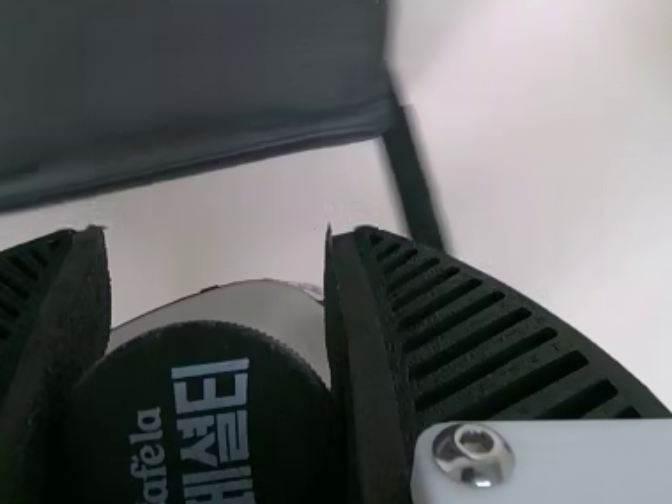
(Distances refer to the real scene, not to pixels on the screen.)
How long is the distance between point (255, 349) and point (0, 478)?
0.031 meters

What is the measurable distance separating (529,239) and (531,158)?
42mm

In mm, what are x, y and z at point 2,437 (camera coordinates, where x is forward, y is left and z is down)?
(71, 35, 20)

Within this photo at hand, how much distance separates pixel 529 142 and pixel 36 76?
0.227m

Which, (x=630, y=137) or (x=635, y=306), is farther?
(x=630, y=137)

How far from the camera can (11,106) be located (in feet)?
0.878

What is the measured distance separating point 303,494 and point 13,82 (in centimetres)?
22.6

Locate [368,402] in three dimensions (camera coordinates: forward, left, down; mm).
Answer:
(79, -3, 17)

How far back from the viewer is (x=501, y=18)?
36.9cm

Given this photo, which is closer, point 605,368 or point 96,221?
point 605,368

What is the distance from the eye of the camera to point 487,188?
0.336 meters

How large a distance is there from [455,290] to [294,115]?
24.3cm

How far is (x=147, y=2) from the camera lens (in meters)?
0.232

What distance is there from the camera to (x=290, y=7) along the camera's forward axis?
25.6cm

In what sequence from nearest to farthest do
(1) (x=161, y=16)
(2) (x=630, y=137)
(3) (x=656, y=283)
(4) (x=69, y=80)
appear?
(1) (x=161, y=16) < (4) (x=69, y=80) < (3) (x=656, y=283) < (2) (x=630, y=137)

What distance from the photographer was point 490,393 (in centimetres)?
8.0

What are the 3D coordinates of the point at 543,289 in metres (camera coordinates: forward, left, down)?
(0.318, -0.091, 0.016)

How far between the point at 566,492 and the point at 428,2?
0.347 meters

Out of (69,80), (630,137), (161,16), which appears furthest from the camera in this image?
(630,137)

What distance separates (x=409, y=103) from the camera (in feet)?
1.155

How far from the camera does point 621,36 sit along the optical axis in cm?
36.3

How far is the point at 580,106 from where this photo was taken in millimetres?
349

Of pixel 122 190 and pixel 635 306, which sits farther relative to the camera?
pixel 122 190
